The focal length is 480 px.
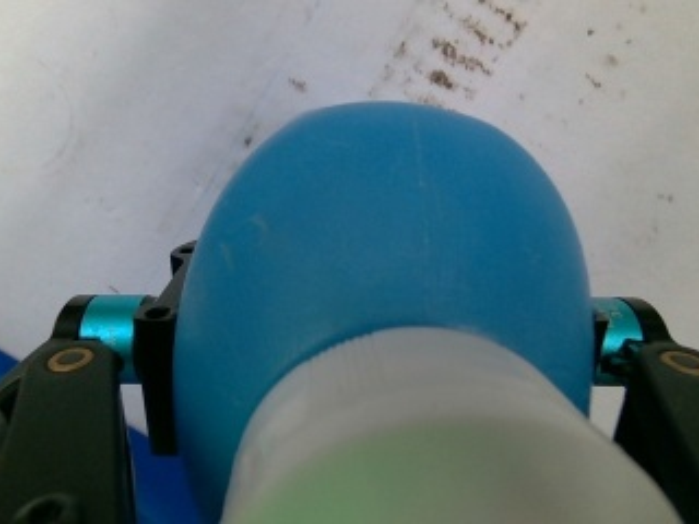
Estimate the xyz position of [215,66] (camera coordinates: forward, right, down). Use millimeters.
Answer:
(196, -57, -83)

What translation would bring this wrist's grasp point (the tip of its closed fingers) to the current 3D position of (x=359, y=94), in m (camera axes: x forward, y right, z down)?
(0.094, 0.004, -0.074)

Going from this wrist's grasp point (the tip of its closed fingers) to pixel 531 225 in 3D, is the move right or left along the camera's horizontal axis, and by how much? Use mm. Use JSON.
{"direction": "right", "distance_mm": 35}

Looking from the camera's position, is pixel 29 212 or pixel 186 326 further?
pixel 29 212

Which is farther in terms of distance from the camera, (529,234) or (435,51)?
(435,51)

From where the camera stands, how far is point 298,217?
0.084 meters

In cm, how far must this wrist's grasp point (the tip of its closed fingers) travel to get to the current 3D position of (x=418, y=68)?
13.0

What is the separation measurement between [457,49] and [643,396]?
16.5 cm

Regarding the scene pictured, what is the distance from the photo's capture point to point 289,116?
0.671 feet

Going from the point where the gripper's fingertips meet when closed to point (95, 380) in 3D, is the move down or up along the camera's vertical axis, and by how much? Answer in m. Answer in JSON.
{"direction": "down", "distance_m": 0.018}

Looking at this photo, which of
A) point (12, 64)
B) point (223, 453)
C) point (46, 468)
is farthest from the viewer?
point (12, 64)

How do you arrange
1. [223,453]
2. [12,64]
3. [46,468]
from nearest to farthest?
[46,468] < [223,453] < [12,64]

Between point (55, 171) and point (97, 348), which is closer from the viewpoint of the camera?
point (97, 348)

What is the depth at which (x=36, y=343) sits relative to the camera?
0.714 ft

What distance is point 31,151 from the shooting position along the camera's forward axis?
0.195 metres

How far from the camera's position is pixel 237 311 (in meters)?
0.082

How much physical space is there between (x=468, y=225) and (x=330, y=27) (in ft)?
0.483

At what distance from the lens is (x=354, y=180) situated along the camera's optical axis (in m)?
0.086

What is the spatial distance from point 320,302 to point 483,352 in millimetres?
27

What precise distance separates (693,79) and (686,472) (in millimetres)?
212

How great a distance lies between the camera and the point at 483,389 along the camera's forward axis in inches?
2.47

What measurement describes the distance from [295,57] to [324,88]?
17mm

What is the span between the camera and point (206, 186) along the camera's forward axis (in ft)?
0.682

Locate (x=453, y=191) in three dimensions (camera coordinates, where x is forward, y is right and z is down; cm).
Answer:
(8.8, 1.8, -1.3)

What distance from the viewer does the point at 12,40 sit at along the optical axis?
18.4 centimetres

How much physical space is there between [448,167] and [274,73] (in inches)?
5.36

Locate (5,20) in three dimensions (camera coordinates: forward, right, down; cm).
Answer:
(18.2, -14.2, -10.0)
